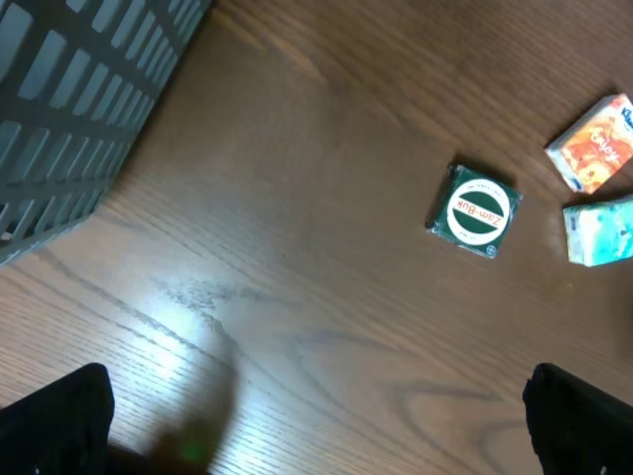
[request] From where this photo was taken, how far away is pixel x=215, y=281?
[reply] 377mm
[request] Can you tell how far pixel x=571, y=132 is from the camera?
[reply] 368mm
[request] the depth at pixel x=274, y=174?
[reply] 370mm
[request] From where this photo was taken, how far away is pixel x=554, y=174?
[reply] 392mm
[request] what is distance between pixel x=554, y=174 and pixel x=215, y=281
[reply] 323mm
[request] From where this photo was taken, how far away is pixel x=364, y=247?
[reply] 385mm
